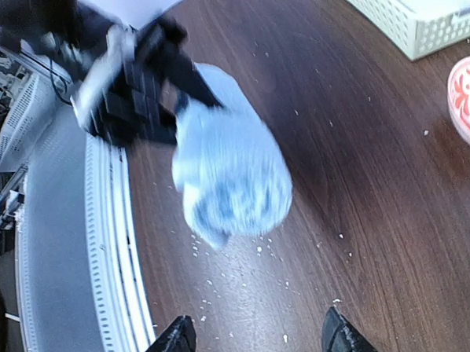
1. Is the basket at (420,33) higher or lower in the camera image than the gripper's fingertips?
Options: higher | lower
higher
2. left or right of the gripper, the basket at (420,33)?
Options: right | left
right
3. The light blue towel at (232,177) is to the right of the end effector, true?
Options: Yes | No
No
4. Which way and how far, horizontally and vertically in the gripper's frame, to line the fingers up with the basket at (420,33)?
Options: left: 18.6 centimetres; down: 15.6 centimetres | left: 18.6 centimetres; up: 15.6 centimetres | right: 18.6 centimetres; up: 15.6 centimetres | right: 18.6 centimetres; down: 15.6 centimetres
right: 18.6 centimetres; up: 15.6 centimetres
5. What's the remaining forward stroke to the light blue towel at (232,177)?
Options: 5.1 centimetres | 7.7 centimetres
7.7 centimetres
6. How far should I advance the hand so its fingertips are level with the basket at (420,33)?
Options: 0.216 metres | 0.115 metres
0.216 metres
